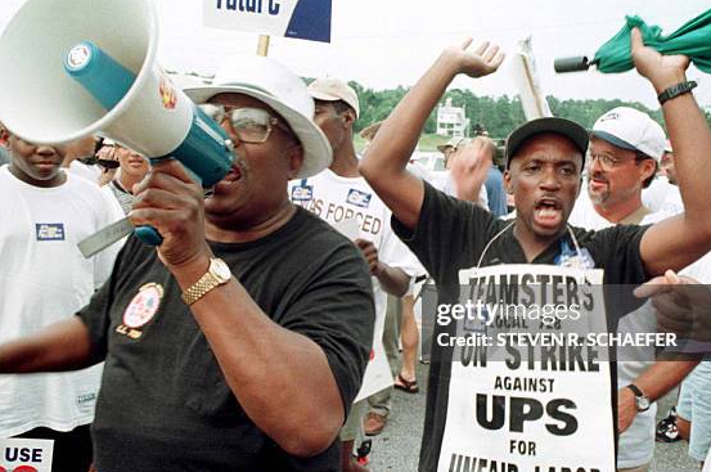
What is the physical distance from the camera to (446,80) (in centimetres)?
231

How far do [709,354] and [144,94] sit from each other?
1.98 m

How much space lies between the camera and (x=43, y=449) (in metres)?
2.84

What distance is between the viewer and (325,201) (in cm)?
392

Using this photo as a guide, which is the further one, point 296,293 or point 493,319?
point 493,319

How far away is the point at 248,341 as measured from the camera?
1.32m

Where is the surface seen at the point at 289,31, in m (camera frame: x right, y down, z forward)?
(-0.27, -0.83, 3.08)

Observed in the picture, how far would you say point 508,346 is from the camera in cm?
211

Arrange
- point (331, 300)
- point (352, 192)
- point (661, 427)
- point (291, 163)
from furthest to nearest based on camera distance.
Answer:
point (661, 427) > point (352, 192) > point (291, 163) > point (331, 300)

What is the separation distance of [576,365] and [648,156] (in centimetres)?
139

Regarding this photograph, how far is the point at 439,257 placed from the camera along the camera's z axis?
2353 millimetres

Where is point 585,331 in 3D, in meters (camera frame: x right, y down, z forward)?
(0.63, 0.26, 2.08)

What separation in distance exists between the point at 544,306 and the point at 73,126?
52.7 inches

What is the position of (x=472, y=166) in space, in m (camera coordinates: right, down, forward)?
(0.43, -0.25, 2.78)

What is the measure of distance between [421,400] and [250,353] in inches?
184

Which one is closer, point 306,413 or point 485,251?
point 306,413

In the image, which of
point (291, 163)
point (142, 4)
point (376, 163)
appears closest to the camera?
point (142, 4)

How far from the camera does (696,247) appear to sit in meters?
2.04

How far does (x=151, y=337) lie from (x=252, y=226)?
343mm

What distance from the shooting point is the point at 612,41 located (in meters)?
2.24

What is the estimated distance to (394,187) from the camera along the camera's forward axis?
2.35m

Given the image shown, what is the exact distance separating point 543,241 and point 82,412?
1920mm

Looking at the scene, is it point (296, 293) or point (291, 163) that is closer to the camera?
point (296, 293)
